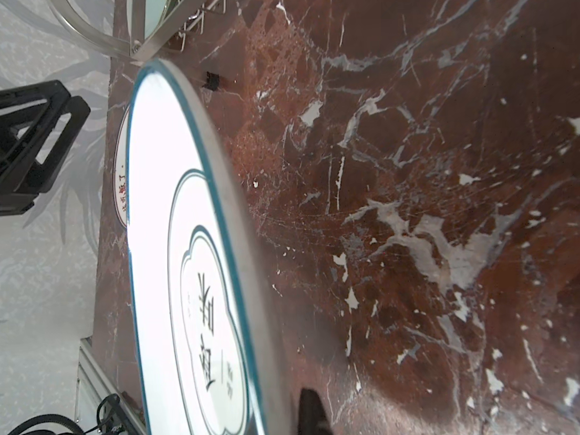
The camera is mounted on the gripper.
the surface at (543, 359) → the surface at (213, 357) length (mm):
137
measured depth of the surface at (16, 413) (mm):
672
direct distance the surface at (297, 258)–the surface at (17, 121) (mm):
239
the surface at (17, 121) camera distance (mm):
270
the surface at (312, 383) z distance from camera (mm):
247
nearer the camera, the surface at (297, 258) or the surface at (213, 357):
surface at (213, 357)
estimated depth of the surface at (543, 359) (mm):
151
